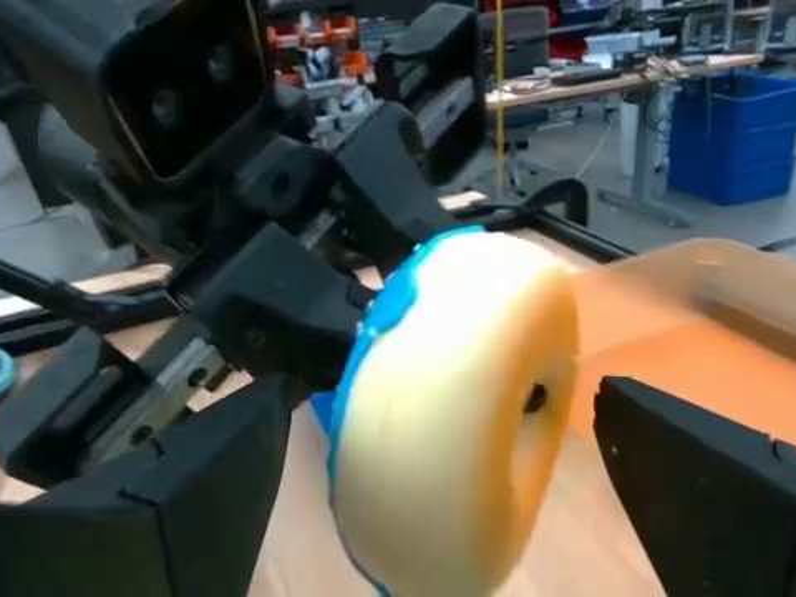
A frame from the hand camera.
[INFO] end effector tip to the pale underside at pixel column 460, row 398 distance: 3 cm.
